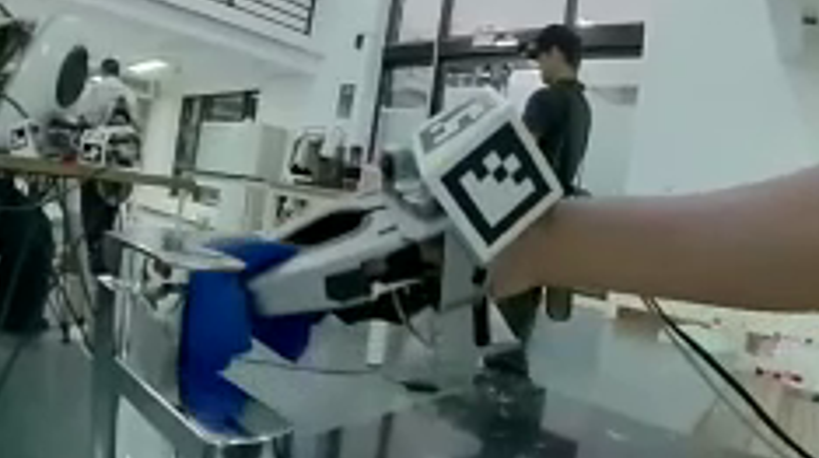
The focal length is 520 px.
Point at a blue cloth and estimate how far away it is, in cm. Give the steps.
Position in the image: (222, 330)
Endpoints: (182, 327), (311, 337)
Apparent size = √((311 - 182)² + (337 - 327)²) = 129 px
Actual size ≈ 8.0 cm
Depth = focal length · actual size / apparent size = 520 · 8.0 / 129 = 32.2 cm
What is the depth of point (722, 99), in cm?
392.8
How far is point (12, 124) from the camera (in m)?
1.158
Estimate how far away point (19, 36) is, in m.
1.280
